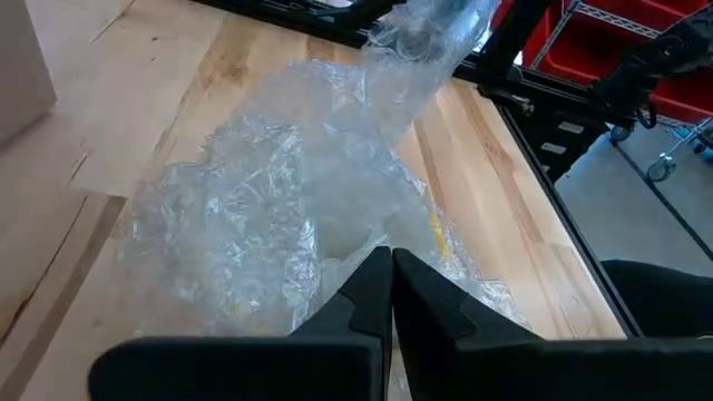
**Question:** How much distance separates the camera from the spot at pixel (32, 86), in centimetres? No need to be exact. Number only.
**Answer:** 23

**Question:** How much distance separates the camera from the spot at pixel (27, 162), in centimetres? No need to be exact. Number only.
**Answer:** 21

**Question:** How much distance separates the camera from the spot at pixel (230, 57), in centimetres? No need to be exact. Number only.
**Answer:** 36

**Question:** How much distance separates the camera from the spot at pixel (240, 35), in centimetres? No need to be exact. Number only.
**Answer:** 40

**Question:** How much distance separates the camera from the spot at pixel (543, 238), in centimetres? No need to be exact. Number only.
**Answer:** 33

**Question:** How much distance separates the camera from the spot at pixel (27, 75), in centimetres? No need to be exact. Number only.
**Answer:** 22

